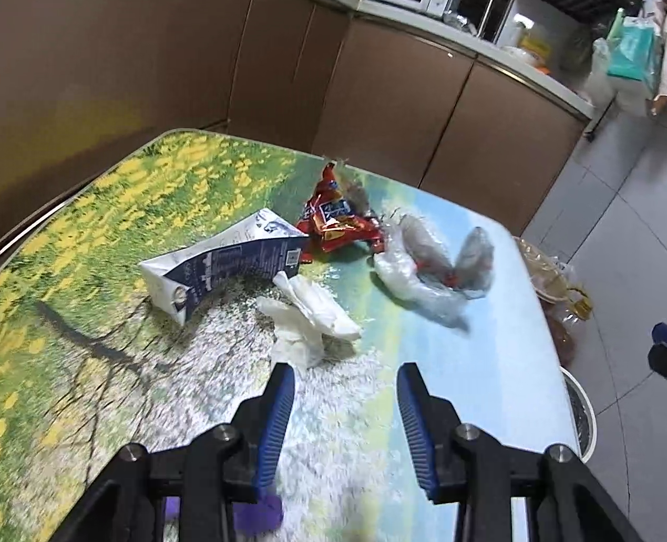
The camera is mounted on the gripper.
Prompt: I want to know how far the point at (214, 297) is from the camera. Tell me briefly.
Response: Roughly 241 millimeters from the viewpoint.

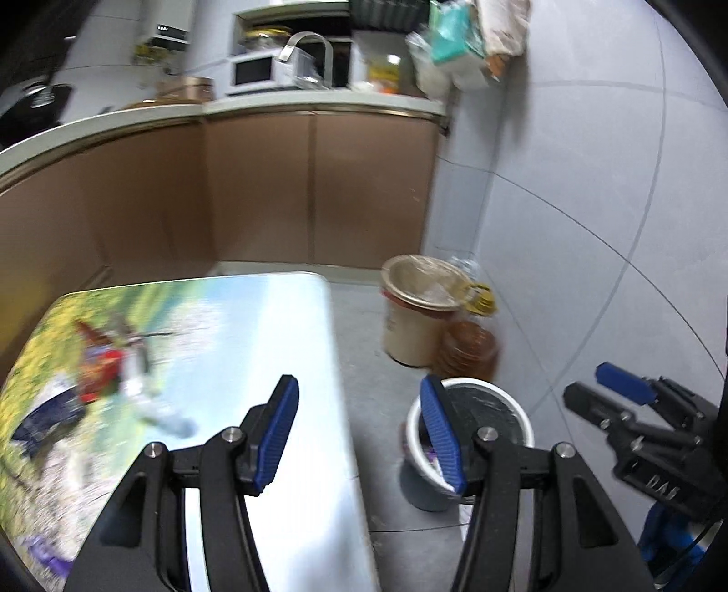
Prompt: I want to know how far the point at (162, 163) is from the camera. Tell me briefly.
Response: Roughly 633 millimeters from the viewpoint.

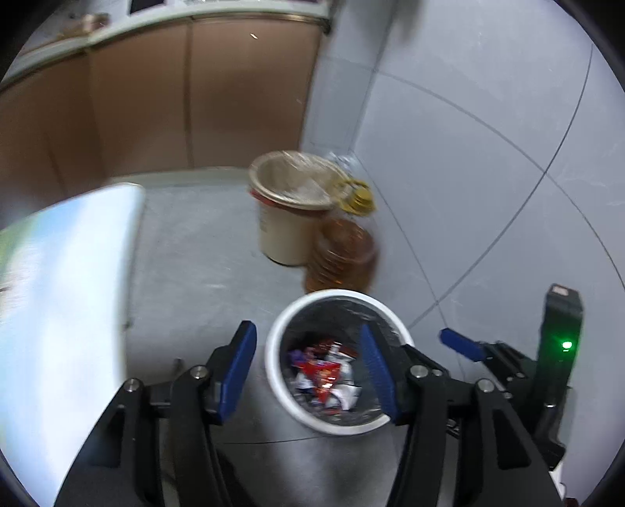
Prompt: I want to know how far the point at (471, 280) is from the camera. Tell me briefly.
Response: Roughly 314 millimeters from the viewpoint.

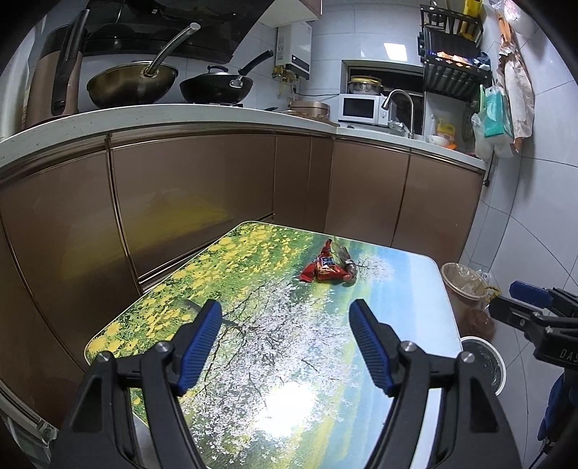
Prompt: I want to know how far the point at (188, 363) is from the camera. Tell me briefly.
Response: Roughly 68 millimeters from the viewpoint.

